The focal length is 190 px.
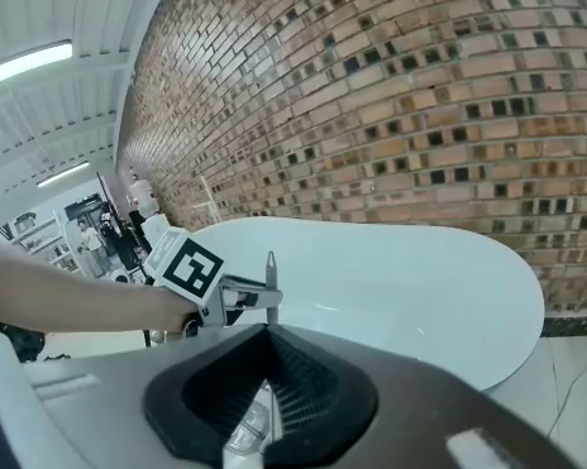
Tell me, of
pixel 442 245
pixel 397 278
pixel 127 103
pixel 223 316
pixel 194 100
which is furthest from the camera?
pixel 127 103

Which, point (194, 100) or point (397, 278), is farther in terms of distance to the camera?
point (194, 100)

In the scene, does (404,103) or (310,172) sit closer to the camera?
(404,103)

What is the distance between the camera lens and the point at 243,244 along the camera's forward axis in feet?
3.427

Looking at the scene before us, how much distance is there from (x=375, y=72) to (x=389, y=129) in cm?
18.9

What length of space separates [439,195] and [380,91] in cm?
38.3

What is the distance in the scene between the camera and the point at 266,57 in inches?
24.34

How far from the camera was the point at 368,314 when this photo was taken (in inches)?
30.60

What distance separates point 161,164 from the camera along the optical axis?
1.657m

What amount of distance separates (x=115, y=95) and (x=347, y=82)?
342.8cm

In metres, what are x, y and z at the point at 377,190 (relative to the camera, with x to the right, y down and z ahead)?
(0.311, -0.161, 0.677)

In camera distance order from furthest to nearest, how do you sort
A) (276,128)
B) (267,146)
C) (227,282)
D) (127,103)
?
(127,103), (267,146), (276,128), (227,282)

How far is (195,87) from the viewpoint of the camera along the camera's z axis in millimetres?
897

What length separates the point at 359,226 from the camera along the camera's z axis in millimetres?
768

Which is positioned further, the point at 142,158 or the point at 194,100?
the point at 142,158

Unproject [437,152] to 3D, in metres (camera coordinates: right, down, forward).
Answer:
(0.452, -0.250, 0.506)

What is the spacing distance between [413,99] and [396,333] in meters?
0.821

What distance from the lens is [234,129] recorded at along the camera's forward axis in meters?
0.906

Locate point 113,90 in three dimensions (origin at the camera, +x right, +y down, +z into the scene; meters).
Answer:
(-2.518, -2.110, 1.616)

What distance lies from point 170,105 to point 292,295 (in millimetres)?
1619

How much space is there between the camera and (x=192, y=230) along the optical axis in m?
1.879

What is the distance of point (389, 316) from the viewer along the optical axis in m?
0.721

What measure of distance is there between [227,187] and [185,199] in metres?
0.767
